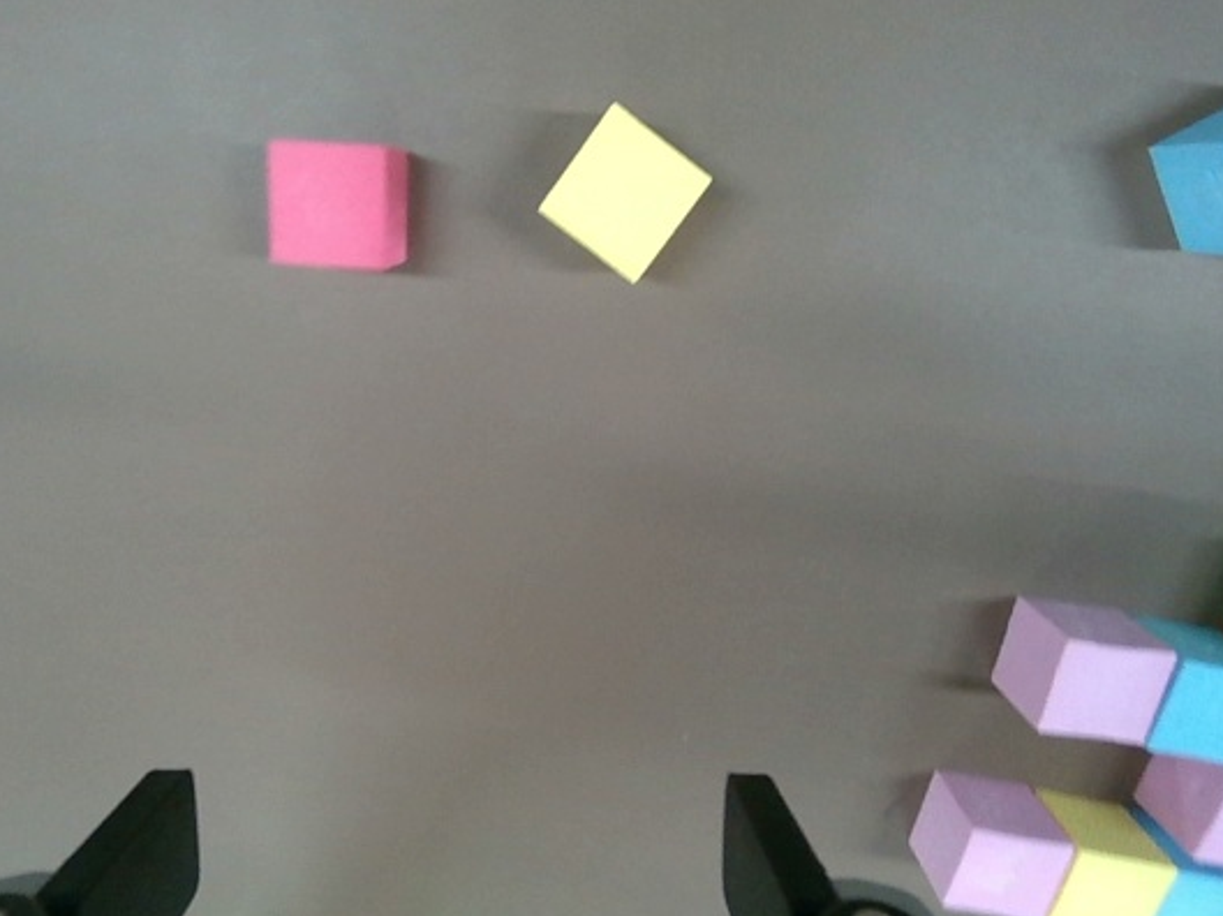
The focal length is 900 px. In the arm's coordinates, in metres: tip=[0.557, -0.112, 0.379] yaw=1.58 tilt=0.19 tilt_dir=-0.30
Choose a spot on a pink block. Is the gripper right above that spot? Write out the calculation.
Pink block: at (336, 193)
Where the gripper would land: (535, 415)
Gap right in the picture: about -0.095 m
Gap up in the picture: about 0.127 m
Picture right, in the arm's axes = (cos(yaw), sin(yaw)) = (cos(1.58), sin(1.58)) = (-0.009, 1.000)
Picture up, in the arm's axes = (-sin(yaw), cos(yaw)) = (-1.000, -0.009)
Move = gap right * picture right + gap up * picture up = -0.095 * (-0.009, 1.000) + 0.127 * (-1.000, -0.009) = (-0.126, -0.096) m
Goal = tip + move = (0.557, -0.112) + (-0.126, -0.096) = (0.431, -0.208) m
Length of the move = sqrt((-0.126)^2 + (-0.096)^2) = 0.158 m
Lined up (within 0.02 m)? 0.158 >= 0.02, so no
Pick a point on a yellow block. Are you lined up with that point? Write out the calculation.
Yellow block: at (629, 186)
Where the gripper would land: (535, 415)
Gap right in the picture: about 0.050 m
Gap up in the picture: about 0.127 m
Picture right, in the arm's axes = (cos(yaw), sin(yaw)) = (cos(1.58), sin(1.58)) = (-0.009, 1.000)
Picture up, in the arm's axes = (-sin(yaw), cos(yaw)) = (-1.000, -0.009)
Move = gap right * picture right + gap up * picture up = 0.050 * (-0.009, 1.000) + 0.127 * (-1.000, -0.009) = (-0.127, 0.049) m
Goal = tip + move = (0.557, -0.112) + (-0.127, 0.049) = (0.430, -0.063) m
Length of the move = sqrt((-0.127)^2 + 0.049^2) = 0.136 m
Lined up (within 0.02 m)? 0.136 >= 0.02, so no
